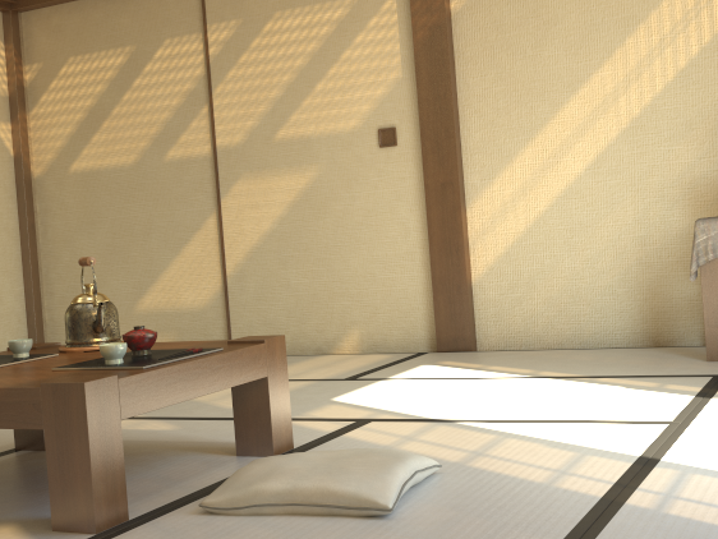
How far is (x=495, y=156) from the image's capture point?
583 centimetres

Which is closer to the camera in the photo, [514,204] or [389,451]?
[389,451]

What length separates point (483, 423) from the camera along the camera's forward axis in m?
3.71

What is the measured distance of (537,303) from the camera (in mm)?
5789

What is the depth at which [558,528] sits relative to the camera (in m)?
2.40

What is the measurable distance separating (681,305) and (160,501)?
336cm

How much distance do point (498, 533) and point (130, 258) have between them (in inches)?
187

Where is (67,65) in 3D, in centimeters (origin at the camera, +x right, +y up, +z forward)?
(-182, 127, 692)

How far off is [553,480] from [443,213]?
314 cm

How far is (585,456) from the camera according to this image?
10.2 ft

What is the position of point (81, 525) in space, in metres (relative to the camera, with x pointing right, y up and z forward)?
(-0.64, -0.59, 2.58)

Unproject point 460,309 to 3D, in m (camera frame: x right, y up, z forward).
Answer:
(0.51, -0.20, 5.87)

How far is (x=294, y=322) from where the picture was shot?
6.35 m

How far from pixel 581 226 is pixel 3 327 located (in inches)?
139

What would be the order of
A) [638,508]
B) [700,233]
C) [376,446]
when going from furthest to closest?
[700,233] > [376,446] > [638,508]

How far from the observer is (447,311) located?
5.90 metres

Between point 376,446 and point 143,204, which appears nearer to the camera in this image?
point 376,446

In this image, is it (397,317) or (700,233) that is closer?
(700,233)

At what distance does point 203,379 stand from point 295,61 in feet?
11.6

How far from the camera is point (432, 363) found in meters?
5.45

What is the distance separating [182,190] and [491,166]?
1.89 meters

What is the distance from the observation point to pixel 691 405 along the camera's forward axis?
3802mm

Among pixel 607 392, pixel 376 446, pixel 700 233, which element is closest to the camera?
pixel 376 446
